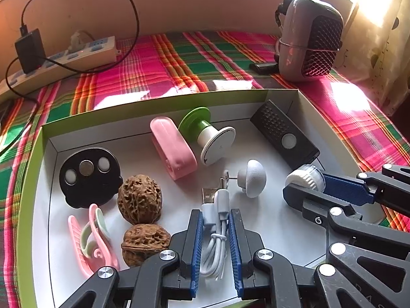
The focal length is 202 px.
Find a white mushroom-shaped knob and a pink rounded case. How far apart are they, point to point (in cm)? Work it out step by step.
White mushroom-shaped knob: pixel (252, 179), depth: about 12.8 cm
Pink rounded case: pixel (172, 148), depth: about 13.4 cm
Difference in the image plane: about 5.6 cm
Depth difference = 13.4 - 12.8 = 0.6 cm
Distance = sqrt(difference in the image plane^2 + depth difference^2) = sqrt(5.6^2 + 0.6^2) = 5.6 cm
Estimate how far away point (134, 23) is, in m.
0.312
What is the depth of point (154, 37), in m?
0.330
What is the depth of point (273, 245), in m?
0.125
